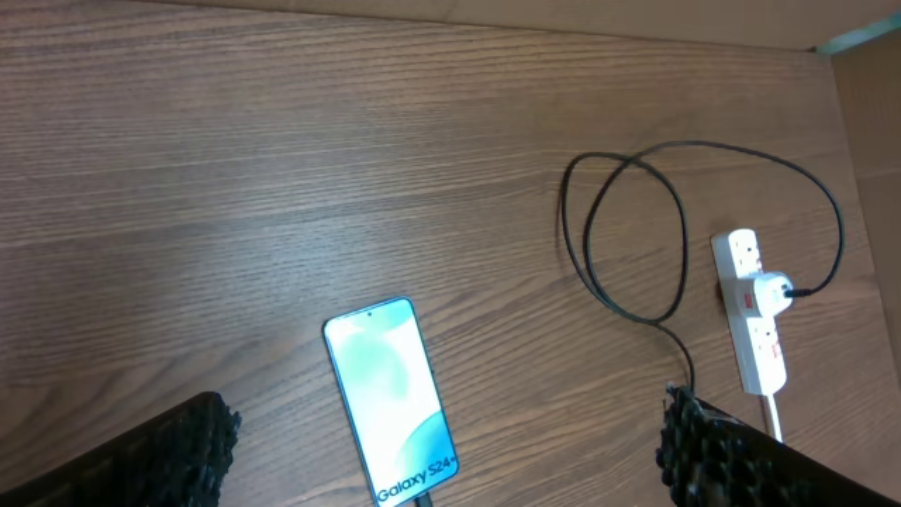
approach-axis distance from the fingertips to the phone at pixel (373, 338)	22.9 centimetres
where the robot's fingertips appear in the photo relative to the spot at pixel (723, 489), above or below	above
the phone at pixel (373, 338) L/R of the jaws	left
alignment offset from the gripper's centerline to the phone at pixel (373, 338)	left: 6.2 centimetres, down: 15.0 centimetres
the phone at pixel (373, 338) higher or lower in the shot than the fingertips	higher
